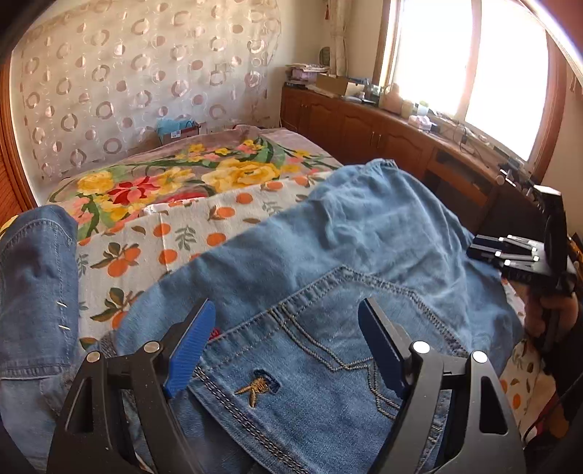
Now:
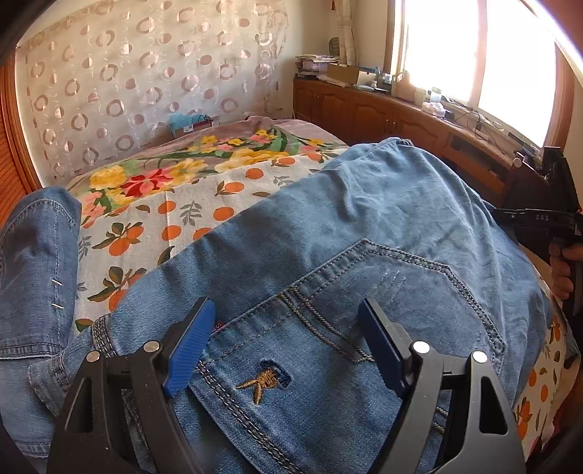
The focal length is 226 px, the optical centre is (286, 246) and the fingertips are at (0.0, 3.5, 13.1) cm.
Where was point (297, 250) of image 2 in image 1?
[285, 271]
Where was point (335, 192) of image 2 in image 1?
[318, 223]
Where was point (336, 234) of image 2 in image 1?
[317, 260]
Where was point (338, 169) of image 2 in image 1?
[323, 199]
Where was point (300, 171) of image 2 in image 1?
[287, 197]
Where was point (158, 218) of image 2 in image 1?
[154, 241]
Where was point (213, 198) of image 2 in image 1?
[206, 223]
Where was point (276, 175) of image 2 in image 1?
[265, 200]
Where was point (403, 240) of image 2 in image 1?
[377, 267]
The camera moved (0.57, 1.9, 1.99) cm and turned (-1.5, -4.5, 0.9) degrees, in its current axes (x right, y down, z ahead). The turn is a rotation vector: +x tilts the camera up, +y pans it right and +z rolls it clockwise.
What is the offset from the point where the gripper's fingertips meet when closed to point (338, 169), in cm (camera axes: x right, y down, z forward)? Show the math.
Match in image 1: (323, 199)
Lens distortion: too large to triangulate
Depth by eye ≈ 22.0 cm
Right of the camera ≈ 5.4 cm
Down from the camera ≈ -7.9 cm
Offset = (right, down, depth) - fingertips = (5.4, -7.9, 22.0) - (0.0, 3.5, 13.1) = (5.4, -11.4, 8.9) cm
Would the fingertips close on that exact spot? no
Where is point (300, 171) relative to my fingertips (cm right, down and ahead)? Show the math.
Match in image 1: (287, 197)
Lens distortion: too large to triangulate
Depth by eye ≈ 25.8 cm
Right of the camera ≈ 1.7 cm
Down from the camera ≈ -8.8 cm
Offset = (right, down, depth) - fingertips = (1.7, -8.8, 25.8) - (0.0, 3.5, 13.1) = (1.7, -12.3, 12.7) cm
Would the fingertips close on that exact spot? no
